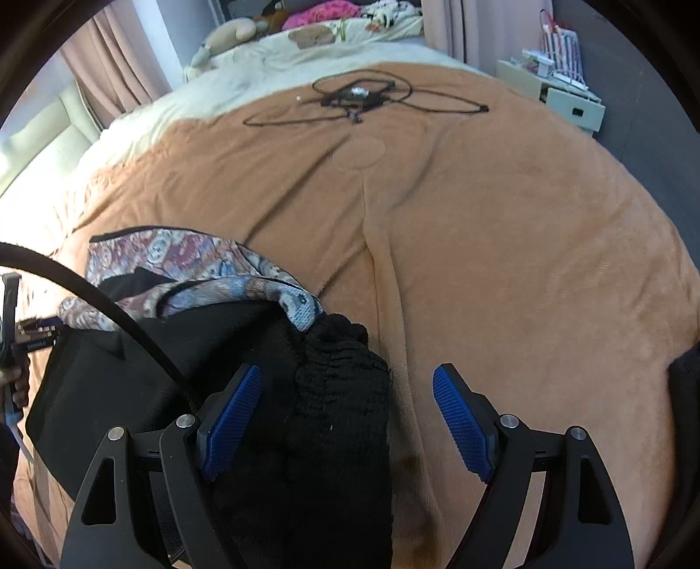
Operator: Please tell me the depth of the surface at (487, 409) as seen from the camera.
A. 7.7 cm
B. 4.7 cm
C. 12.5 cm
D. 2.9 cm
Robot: A.
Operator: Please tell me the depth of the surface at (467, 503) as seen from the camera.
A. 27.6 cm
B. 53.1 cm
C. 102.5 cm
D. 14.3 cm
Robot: D.
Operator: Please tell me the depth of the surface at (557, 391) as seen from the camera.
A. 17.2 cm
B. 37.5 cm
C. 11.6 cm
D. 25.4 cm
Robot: A.
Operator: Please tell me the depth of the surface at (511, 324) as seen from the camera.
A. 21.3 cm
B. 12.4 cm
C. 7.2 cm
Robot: A.
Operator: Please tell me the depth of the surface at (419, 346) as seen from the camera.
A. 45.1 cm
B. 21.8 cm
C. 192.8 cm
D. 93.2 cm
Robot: B.
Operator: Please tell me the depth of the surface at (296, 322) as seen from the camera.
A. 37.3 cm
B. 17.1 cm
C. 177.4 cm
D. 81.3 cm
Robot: B.
